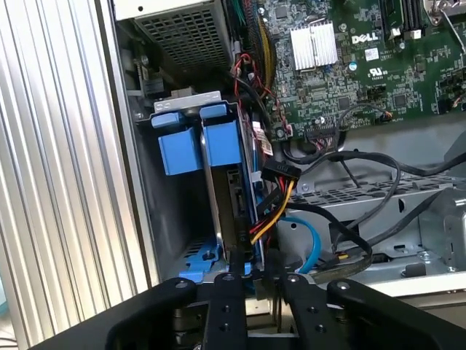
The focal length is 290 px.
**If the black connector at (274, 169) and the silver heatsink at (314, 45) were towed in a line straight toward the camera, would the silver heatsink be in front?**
No

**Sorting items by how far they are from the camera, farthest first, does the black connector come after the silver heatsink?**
Yes

